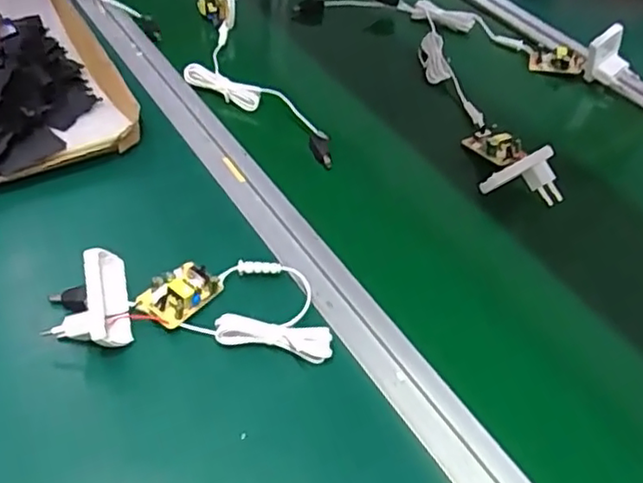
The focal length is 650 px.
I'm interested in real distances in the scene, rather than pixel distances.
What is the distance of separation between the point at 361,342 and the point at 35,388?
0.210 m

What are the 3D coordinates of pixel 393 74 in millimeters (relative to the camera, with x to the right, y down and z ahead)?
(86, -199, 769)

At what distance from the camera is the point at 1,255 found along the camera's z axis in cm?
47.1

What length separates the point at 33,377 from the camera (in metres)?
0.408

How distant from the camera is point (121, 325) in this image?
41.6 centimetres

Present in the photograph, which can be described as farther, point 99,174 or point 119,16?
point 119,16

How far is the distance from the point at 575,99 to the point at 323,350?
1.649 ft

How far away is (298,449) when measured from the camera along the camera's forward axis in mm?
390

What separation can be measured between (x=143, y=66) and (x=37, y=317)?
32.7cm

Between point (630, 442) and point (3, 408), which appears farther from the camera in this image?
point (630, 442)

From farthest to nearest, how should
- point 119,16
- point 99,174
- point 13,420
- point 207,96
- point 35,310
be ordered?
1. point 119,16
2. point 207,96
3. point 99,174
4. point 35,310
5. point 13,420

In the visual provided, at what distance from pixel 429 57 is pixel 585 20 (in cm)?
42.5

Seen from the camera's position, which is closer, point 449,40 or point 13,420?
point 13,420

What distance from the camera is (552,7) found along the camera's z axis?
3.178 feet

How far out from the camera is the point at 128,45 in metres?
0.679

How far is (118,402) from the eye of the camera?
40.5cm

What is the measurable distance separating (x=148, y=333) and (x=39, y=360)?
0.070 metres

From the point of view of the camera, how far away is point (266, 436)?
39.5cm

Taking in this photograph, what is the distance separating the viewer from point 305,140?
2.017 feet

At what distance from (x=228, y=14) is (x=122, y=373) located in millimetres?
455

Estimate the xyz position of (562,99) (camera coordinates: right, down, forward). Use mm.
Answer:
(284, -166, 760)

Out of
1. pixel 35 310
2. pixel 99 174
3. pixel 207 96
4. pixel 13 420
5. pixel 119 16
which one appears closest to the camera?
pixel 13 420

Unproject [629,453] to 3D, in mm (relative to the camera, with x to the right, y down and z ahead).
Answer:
(307, 211, 653)
